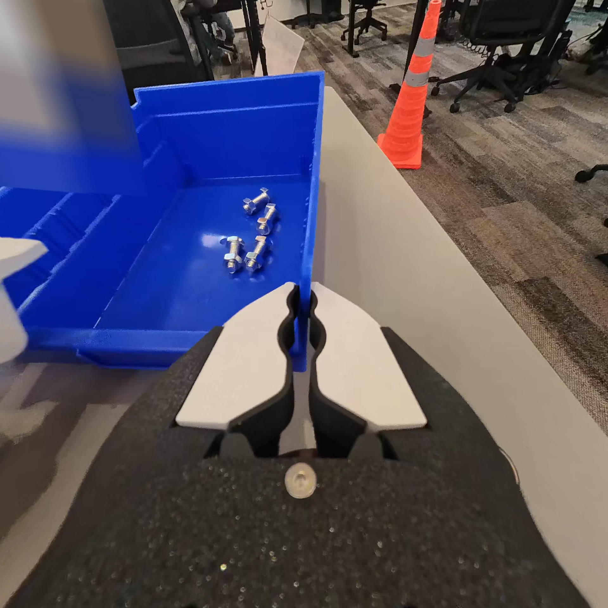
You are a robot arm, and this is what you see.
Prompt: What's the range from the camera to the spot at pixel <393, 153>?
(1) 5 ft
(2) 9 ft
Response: (1) 5 ft

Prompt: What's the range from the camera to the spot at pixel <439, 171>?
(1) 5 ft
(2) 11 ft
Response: (1) 5 ft

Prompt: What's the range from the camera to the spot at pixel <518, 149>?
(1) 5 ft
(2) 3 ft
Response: (1) 5 ft

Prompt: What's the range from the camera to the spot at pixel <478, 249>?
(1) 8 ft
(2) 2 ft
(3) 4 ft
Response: (3) 4 ft

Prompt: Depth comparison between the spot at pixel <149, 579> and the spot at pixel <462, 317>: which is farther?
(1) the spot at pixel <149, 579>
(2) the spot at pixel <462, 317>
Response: (2) the spot at pixel <462, 317>

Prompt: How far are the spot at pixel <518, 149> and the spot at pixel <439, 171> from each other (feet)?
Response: 2 ft

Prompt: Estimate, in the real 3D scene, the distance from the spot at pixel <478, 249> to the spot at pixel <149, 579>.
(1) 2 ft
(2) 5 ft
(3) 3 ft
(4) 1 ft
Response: (2) 5 ft

